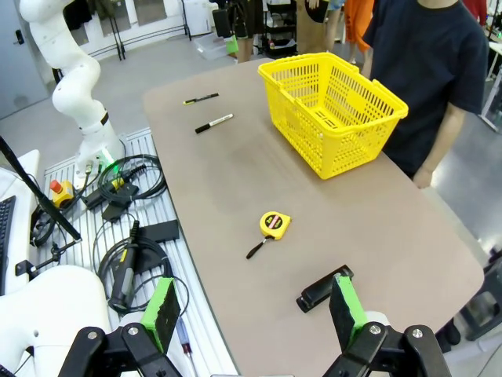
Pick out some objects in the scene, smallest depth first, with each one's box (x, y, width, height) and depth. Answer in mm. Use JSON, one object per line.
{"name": "black cylindrical object", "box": [296, 265, 58, 48], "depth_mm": 487}
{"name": "black cylindrical object", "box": [0, 136, 82, 105], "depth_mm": 548}
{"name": "yellow tape measure", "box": [246, 211, 45, 48], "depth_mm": 609}
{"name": "screwdriver", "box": [176, 317, 22, 60], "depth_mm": 610}
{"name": "black cylindrical object", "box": [109, 220, 31, 91], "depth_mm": 624}
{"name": "red emergency stop button", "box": [49, 180, 14, 13], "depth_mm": 802}
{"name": "yellow plastic basket", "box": [258, 53, 150, 126], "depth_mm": 840}
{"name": "black cylindrical object", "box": [82, 164, 65, 46], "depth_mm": 857}
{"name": "clear plastic bin", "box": [194, 33, 33, 27], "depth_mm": 3257}

